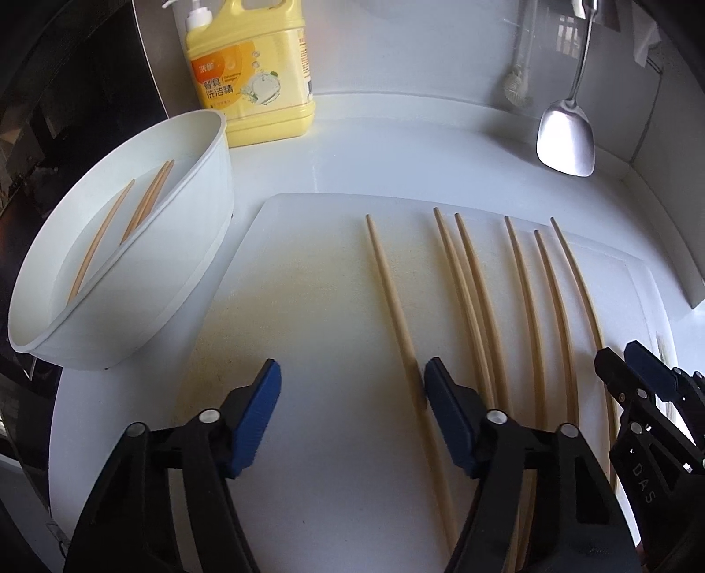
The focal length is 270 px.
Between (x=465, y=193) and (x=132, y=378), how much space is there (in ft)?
1.00

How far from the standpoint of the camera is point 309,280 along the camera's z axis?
15.8 cm

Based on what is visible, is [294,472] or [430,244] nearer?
[294,472]

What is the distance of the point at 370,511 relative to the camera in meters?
0.09

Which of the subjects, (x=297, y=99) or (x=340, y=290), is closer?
(x=340, y=290)

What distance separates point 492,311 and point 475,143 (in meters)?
0.25

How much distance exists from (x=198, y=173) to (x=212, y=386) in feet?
0.40

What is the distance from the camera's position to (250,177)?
9.65 inches

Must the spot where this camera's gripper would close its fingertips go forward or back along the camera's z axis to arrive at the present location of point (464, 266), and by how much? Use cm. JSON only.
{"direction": "forward", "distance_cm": 2.5}

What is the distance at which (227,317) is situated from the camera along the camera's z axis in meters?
0.15

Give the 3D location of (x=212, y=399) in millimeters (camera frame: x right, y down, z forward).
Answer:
(-75, 56, 122)

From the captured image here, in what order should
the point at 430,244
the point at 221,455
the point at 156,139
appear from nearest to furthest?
1. the point at 221,455
2. the point at 430,244
3. the point at 156,139

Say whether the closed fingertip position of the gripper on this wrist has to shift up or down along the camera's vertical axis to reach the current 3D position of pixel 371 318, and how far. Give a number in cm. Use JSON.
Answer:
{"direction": "up", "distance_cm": 2.3}

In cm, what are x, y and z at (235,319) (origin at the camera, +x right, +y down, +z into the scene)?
(-6.8, 1.4, 14.7)

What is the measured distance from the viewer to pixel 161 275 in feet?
0.42

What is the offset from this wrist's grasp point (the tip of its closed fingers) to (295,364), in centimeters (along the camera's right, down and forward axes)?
(-2.8, 0.0, 0.1)

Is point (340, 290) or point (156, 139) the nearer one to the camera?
point (340, 290)

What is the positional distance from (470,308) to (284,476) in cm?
12.6

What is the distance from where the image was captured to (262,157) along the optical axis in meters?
0.27

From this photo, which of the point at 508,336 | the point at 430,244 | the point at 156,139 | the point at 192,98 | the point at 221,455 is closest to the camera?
the point at 221,455

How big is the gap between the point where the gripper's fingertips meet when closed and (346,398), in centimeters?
1.7

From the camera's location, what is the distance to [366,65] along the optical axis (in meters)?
0.26

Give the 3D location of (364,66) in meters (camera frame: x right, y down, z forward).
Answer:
(0.015, -0.295, 0.257)

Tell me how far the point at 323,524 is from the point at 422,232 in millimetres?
178

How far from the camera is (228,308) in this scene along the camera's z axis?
0.15 m

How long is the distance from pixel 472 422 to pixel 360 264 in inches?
4.44

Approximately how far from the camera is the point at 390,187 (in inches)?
8.61
